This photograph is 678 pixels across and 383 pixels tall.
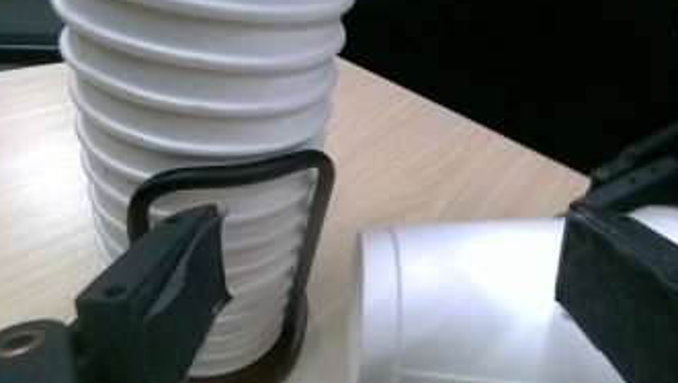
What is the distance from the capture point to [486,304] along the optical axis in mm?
132

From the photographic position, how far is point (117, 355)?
6.5 centimetres

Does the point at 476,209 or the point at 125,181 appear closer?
the point at 125,181

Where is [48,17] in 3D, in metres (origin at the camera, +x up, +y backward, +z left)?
(0.417, -1.081, 0.697)

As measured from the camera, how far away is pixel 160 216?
0.14 metres

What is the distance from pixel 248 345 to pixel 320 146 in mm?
100

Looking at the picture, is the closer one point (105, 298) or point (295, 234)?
point (105, 298)

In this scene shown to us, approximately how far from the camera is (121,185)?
14.4 centimetres

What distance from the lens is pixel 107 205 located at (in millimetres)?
154

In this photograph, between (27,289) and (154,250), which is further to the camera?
(27,289)

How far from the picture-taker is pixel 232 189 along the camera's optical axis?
0.462ft

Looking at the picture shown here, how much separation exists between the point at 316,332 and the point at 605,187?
0.534 ft

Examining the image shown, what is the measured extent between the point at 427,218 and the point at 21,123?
32.4cm

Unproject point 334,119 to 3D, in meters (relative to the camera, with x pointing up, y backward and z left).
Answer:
(0.073, -0.459, 0.004)

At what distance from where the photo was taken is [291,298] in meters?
0.21

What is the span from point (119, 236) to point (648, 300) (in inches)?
6.08

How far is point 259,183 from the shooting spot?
5.72 inches
